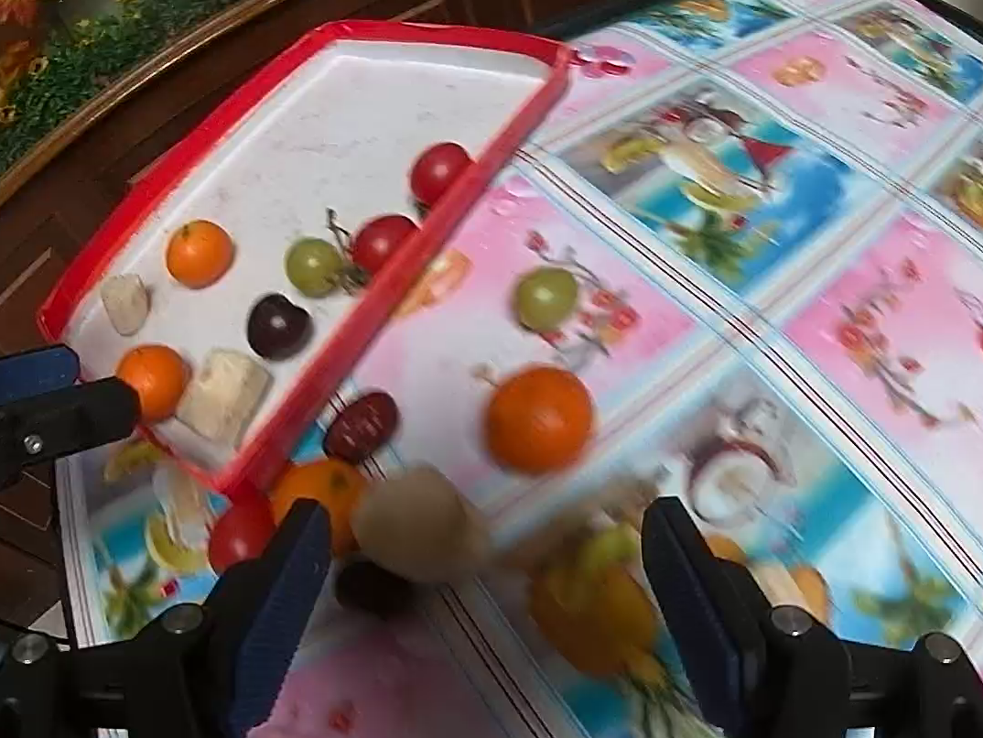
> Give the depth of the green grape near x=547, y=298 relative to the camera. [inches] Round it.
The depth is 8 in.
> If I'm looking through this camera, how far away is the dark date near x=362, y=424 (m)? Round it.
0.19 m, roughly.
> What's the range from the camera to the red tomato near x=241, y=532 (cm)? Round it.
The depth is 17 cm.
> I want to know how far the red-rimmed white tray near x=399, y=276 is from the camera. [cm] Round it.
Close to 22 cm.
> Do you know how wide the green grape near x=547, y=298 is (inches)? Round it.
My estimate is 1 in.
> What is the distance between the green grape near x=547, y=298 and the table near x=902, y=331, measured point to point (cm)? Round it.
Roughly 15 cm.
